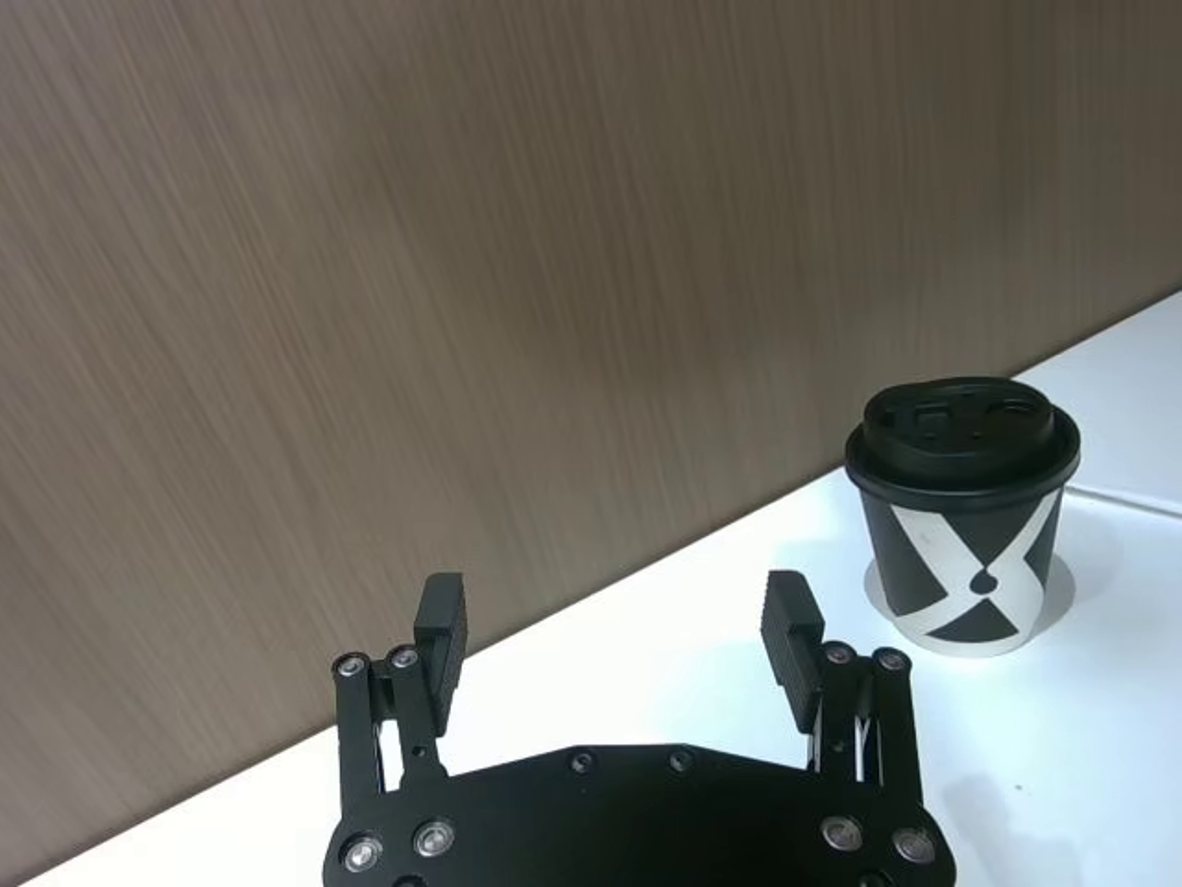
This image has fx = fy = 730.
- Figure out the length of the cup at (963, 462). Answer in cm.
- It's 12.3cm long.
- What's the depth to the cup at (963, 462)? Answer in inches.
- I'd say 10.9in.
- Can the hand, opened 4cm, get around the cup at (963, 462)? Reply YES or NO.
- NO
